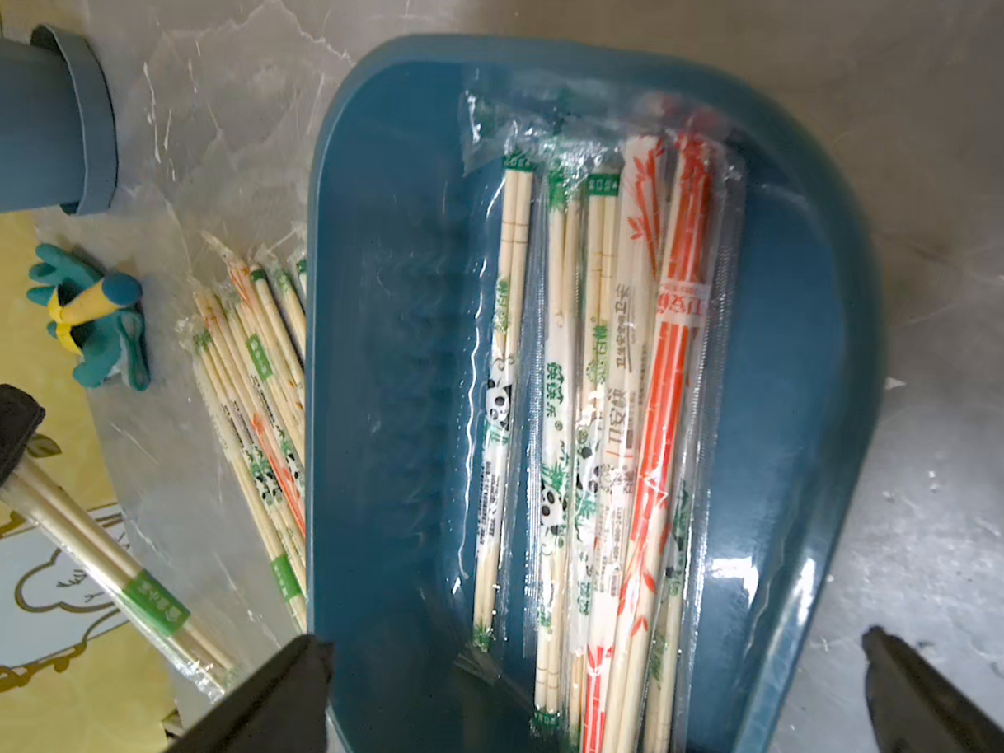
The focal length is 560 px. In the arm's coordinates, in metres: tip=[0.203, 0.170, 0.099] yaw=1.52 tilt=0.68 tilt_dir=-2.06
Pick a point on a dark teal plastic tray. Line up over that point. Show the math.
Dark teal plastic tray: pixel (438, 741)
Going straight down, the gripper lands at: (759, 475)
Error right in the picture ≈ -0.103 m
Error up in the picture ≈ -0.115 m
Picture right, in the arm's axes = (cos(yaw), sin(yaw)) = (cos(1.52), sin(1.52)) = (0.051, 0.999)
Picture up, in the arm's axes = (-sin(yaw), cos(yaw)) = (-0.999, 0.051)
Move = error right * picture right + error up * picture up = -0.103 * (0.051, 0.999) + (-0.115) * (-0.999, 0.051) = (0.110, -0.109) m
Target = tip + move = (0.203, 0.170) + (0.110, -0.109) = (0.313, 0.061) m
Distance to move = sqrt(0.110^2 + (-0.109)^2) = 0.155 m
Already lined up (within 0.02 m)? 0.155 >= 0.02, so no
